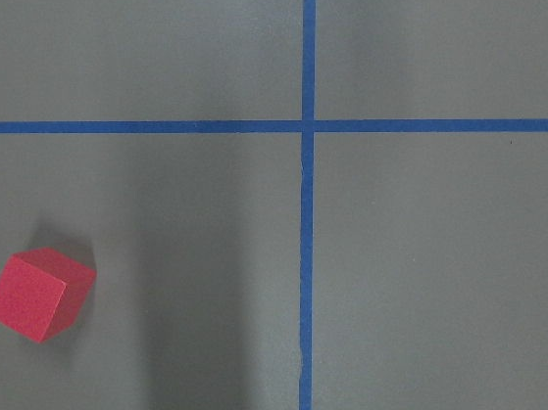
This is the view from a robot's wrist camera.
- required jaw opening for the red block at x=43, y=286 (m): 0.067
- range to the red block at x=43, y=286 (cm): 33.6
